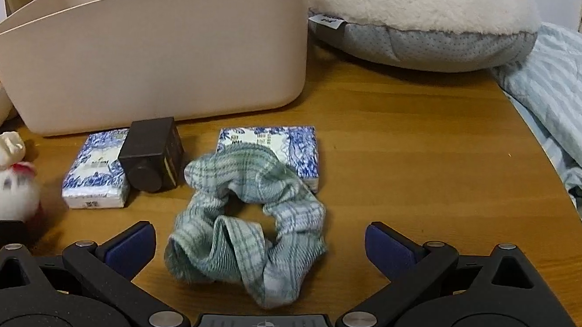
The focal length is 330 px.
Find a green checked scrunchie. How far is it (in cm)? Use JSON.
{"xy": [249, 228], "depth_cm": 14.3}
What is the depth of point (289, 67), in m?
0.238
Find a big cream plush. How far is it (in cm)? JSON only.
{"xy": [420, 4], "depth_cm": 22.0}
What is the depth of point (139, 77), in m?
0.225
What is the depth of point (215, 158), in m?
0.161
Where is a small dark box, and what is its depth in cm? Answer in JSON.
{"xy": [152, 157], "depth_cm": 19.4}
